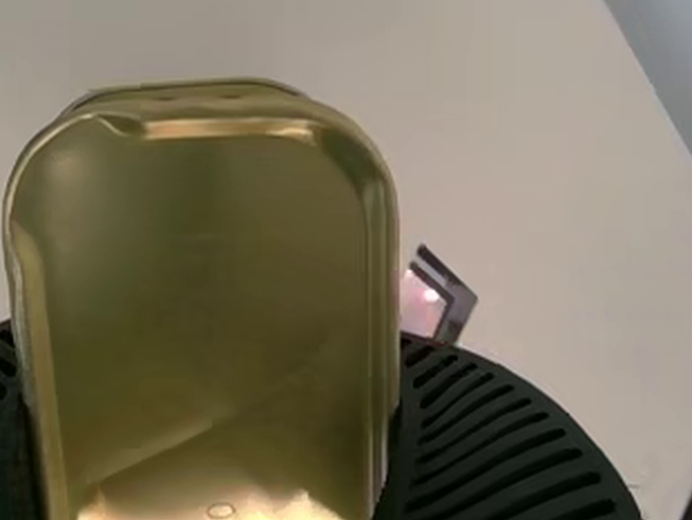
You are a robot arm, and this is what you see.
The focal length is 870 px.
[request] Roughly how far is the spot at (242, 130) from the spot at (612, 235) in the actual scene?
[reply] 21.1 inches
[request] Report the depth value at the spot at (242, 130).
[reply] 4.0 inches
[request] What is the distance between the camera and the spot at (603, 233)?
[reply] 23.4 inches
[request] Which is closest to the camera between the spot at (304, 362) and the spot at (612, 235)?
[reply] The spot at (304, 362)
[request] I need the actual distance from the spot at (603, 233) to the spot at (552, 393), not the on-screen one.
[reply] 4.4 inches
[request] closest to cam between the spot at (552, 393) and the spot at (282, 204)?
[reply] The spot at (282, 204)
[request] Could you tell me how far apart the spot at (532, 235) and the spot at (282, 204) really are?
[reply] 17.8 inches
